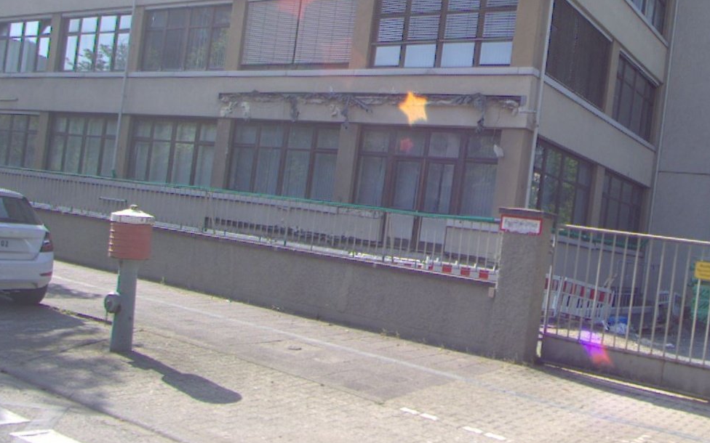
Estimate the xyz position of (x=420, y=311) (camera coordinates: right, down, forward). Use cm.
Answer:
(93, 120, 996)

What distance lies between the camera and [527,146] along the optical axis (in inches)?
762

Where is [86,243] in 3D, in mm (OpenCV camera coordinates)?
(-5146, 427, 15107)

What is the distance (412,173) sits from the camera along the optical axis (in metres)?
22.0

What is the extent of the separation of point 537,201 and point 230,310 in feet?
39.5

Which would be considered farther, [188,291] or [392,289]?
[188,291]

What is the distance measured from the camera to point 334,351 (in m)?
8.72

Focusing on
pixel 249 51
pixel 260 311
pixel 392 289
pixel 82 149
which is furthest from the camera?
pixel 82 149

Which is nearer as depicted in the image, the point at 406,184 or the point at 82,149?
the point at 406,184

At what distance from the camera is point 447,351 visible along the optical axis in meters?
9.44

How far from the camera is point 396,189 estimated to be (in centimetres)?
2230

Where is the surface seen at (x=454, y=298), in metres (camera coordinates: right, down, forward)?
(1.35, 1.01, 9.63)

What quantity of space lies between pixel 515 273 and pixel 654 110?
22.4 metres

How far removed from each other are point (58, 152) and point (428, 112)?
19978 millimetres

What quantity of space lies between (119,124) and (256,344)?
2368 centimetres

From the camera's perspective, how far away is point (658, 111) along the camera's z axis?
28241 mm

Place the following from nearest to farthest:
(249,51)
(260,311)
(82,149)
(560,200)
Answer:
(260,311) < (560,200) < (249,51) < (82,149)

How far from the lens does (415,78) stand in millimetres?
21604

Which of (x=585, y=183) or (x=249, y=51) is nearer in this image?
(x=585, y=183)

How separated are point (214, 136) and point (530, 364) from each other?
68.5 feet

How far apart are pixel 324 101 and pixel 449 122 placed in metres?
4.91

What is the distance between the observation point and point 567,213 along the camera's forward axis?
22.7 metres

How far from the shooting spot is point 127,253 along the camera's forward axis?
752 centimetres
